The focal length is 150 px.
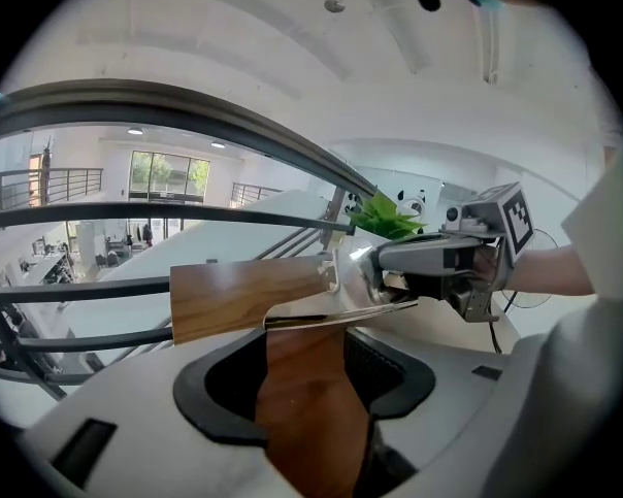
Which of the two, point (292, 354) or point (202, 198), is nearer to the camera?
point (292, 354)

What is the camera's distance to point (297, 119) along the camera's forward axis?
3.339 m

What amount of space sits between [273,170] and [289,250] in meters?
3.111

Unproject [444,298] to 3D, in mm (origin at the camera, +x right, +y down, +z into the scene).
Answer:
(175, 65, 166)

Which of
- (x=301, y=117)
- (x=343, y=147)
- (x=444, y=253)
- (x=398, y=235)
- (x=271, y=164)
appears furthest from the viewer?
(x=271, y=164)

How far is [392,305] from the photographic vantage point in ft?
0.523

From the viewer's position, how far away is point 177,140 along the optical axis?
3863 millimetres

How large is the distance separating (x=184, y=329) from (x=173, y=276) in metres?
0.093

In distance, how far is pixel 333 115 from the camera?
2659 mm

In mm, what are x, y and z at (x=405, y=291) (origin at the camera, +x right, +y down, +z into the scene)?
(115, 51, 170)

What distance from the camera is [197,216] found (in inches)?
11.56

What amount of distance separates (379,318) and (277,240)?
2311 mm

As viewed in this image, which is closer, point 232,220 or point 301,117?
point 232,220

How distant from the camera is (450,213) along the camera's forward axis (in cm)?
16.3

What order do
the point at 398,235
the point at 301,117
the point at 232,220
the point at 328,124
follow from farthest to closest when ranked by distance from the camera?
1. the point at 301,117
2. the point at 328,124
3. the point at 232,220
4. the point at 398,235

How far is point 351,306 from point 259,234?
7.059 ft

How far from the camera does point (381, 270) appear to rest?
15.9 cm

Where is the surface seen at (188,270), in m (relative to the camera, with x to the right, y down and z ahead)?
(-0.173, 0.030, 0.184)

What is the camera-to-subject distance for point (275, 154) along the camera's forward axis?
13.99 inches

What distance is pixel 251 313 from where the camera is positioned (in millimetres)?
154

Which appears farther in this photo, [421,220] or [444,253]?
[421,220]

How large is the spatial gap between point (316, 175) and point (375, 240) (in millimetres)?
335

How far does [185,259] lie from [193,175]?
19.693 ft
